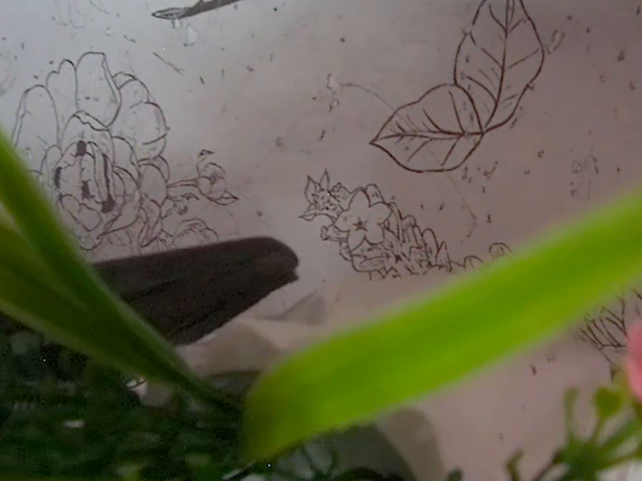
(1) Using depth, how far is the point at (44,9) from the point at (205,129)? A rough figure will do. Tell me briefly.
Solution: About 11 cm.
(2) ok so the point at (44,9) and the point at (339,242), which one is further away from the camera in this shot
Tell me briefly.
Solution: The point at (44,9) is deeper.
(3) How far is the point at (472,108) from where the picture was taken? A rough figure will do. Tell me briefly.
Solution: Depth: 19 cm.
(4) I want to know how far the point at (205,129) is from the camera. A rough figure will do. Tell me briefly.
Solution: Its depth is about 27 cm.
